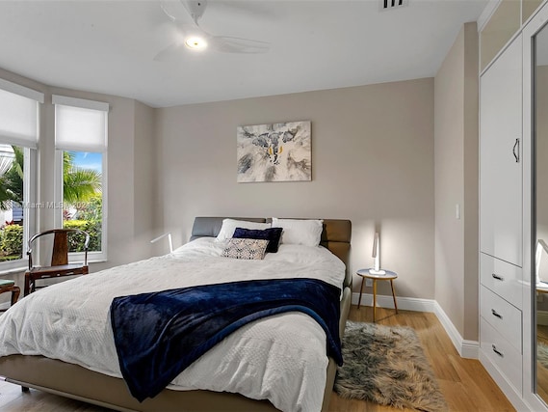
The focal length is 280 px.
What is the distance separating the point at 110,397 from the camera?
1534 mm

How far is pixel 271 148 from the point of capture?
3.80 metres

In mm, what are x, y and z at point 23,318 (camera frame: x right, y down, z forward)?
(-1502, 676, 1712)

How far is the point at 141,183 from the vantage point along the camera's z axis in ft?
13.6

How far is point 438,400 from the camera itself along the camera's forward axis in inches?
69.0

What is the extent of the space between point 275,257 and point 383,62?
90.4 inches

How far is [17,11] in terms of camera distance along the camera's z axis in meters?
2.21

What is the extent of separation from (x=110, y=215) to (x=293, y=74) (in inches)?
119

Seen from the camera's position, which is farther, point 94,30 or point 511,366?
point 94,30

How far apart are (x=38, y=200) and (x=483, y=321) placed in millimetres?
4842

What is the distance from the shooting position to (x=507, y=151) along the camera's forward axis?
1.86 metres

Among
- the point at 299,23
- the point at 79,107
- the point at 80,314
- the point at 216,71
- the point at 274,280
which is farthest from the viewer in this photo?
the point at 79,107

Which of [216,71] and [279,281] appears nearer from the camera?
[279,281]

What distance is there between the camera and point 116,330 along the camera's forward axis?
149cm

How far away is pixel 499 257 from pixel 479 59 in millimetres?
1570

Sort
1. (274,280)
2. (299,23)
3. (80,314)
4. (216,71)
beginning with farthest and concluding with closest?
1. (216,71)
2. (299,23)
3. (274,280)
4. (80,314)

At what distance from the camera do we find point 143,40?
101 inches

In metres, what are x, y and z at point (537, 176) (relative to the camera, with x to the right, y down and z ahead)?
(1.47, -0.17, 1.58)

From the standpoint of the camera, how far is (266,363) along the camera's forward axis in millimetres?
1277

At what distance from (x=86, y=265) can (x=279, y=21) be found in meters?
3.30

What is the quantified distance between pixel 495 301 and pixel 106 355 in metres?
2.51

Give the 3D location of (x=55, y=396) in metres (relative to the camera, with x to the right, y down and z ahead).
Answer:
(-1.40, 1.21, 1.82)
